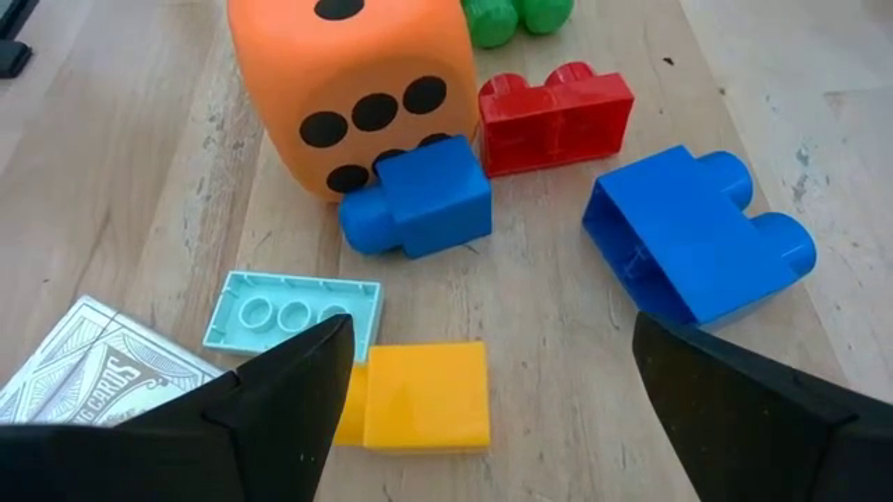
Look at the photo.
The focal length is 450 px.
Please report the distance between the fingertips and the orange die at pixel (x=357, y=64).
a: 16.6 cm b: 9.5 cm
b

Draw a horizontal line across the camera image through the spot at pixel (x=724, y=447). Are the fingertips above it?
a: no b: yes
b

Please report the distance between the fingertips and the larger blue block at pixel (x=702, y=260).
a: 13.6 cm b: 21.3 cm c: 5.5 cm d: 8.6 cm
d

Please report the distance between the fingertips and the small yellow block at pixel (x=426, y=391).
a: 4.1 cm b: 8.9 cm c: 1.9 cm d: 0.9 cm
a

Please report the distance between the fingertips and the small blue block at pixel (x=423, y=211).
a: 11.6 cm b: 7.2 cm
b

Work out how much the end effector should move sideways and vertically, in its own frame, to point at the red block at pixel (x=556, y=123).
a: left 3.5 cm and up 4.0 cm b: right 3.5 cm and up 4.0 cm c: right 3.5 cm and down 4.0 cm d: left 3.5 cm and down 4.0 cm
b

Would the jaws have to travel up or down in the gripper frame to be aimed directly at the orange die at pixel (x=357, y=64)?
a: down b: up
b

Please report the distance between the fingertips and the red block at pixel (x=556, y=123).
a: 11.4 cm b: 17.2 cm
a

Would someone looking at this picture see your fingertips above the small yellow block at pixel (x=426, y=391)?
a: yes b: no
a

